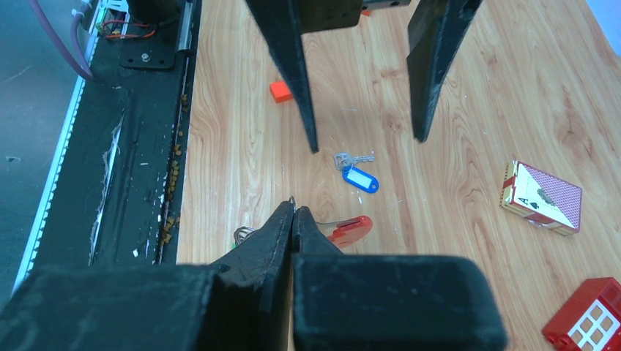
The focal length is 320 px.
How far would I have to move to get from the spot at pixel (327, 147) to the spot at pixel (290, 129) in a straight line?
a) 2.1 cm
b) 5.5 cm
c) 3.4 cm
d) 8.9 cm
b
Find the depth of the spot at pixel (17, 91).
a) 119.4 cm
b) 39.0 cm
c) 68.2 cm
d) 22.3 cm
b
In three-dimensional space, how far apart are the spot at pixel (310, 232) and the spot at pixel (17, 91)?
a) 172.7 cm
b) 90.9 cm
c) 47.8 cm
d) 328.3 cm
c
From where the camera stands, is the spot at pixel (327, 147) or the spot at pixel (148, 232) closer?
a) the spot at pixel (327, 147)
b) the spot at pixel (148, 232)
b
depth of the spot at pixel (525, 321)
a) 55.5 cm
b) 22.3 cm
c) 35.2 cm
c
